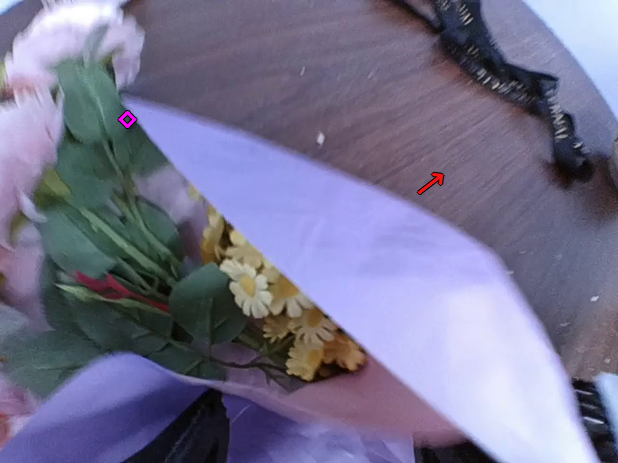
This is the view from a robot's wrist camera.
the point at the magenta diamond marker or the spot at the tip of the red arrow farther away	The spot at the tip of the red arrow
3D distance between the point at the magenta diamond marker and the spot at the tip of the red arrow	189 millimetres
